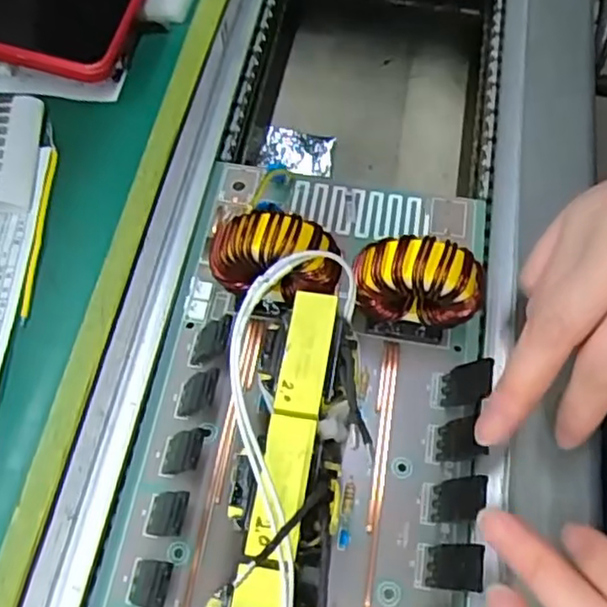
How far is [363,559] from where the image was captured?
0.24 metres

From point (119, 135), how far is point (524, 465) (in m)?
0.24

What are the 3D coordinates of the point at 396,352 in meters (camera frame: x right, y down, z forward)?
(0.040, 0.021, 0.279)

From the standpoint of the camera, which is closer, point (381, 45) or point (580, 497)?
point (580, 497)

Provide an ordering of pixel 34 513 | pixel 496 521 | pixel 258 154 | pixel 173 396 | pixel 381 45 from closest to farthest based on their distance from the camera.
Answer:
pixel 496 521
pixel 34 513
pixel 173 396
pixel 258 154
pixel 381 45

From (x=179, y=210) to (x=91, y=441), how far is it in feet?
0.37

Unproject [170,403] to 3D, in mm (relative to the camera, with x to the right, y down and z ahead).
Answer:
(-56, 42, 270)

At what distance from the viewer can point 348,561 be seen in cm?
24.2

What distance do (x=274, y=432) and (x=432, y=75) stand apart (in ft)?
1.19

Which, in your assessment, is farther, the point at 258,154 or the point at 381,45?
the point at 381,45

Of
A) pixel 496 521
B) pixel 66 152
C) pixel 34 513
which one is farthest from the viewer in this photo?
pixel 66 152

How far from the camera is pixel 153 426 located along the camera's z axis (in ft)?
0.88

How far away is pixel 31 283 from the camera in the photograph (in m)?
0.28

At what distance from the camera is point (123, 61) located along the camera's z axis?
32.5 cm

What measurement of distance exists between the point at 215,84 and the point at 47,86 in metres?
0.08

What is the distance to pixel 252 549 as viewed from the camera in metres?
0.20

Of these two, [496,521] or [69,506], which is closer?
[496,521]

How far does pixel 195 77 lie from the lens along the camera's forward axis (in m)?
0.32

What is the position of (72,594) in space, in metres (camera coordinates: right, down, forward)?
(-0.083, 0.104, 0.231)

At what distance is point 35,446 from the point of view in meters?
0.25

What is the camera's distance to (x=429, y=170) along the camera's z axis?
0.45 m

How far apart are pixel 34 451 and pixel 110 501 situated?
0.113ft

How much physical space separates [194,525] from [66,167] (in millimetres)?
178
